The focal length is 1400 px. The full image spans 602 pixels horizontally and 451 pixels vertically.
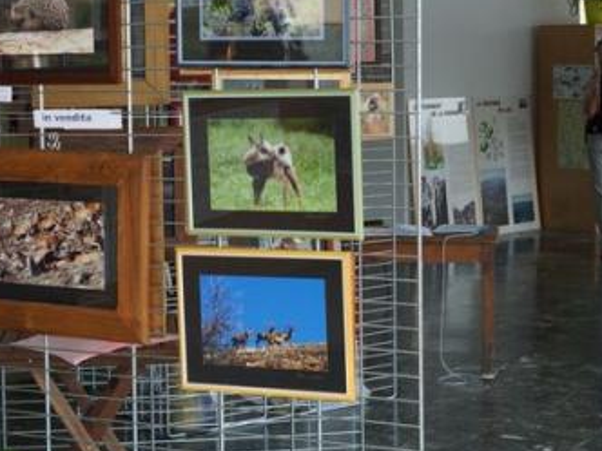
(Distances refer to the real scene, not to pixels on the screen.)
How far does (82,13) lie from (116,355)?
0.94 meters

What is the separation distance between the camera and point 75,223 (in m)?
3.45

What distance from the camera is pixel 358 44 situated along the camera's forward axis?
381 centimetres

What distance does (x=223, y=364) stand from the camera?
3472 millimetres

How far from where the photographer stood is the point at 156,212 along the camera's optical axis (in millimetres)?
3439

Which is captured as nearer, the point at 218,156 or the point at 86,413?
the point at 218,156

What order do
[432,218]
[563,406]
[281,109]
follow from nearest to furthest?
[281,109]
[563,406]
[432,218]

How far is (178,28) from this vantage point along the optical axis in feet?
11.2

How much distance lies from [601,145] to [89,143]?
736cm

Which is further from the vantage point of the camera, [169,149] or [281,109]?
[169,149]

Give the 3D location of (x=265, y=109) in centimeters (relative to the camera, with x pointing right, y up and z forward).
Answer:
(-8, 28, 333)

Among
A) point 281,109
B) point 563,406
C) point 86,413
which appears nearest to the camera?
point 281,109

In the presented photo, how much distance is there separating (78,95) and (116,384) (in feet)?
3.67

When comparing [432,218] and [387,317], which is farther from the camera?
[432,218]

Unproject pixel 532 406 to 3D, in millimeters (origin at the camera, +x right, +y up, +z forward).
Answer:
(1055, -825, 6495)

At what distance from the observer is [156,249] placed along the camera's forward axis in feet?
11.3

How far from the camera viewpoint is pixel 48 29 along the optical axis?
3539 mm

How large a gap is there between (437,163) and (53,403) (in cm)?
873

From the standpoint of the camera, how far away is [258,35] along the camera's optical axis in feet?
11.1

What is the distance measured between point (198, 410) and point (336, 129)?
3235mm

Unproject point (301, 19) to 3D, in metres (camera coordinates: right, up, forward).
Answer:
(0.00, 0.49, 3.34)

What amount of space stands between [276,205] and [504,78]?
10060mm

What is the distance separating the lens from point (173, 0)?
3.60 meters
